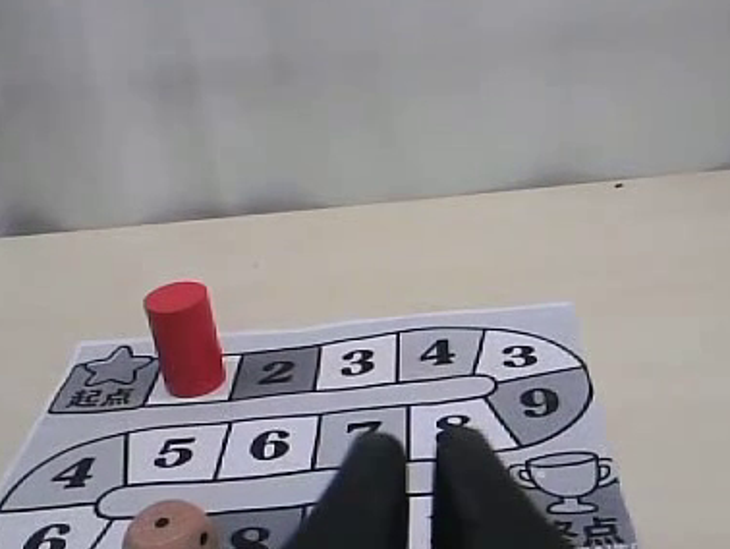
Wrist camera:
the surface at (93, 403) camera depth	527 mm
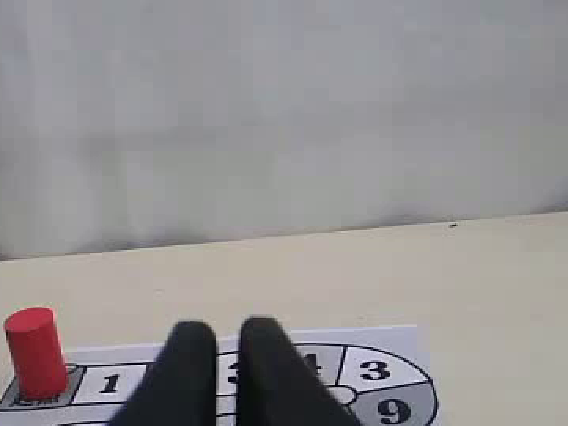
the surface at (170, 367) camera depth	97 mm
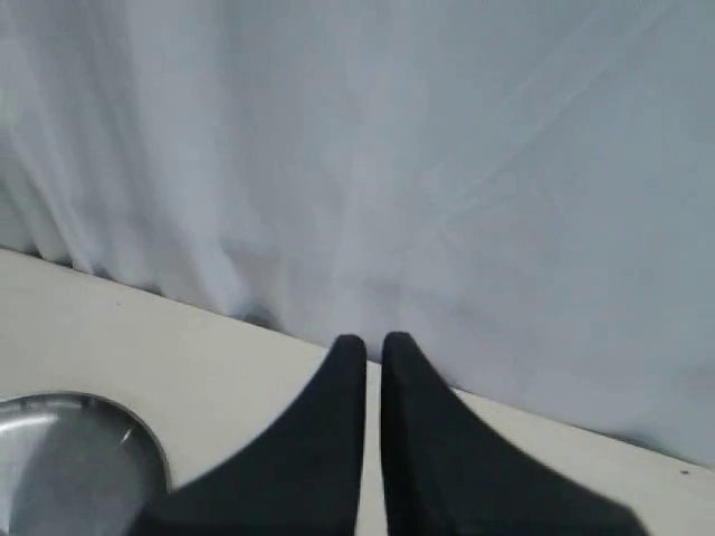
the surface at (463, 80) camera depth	375 mm
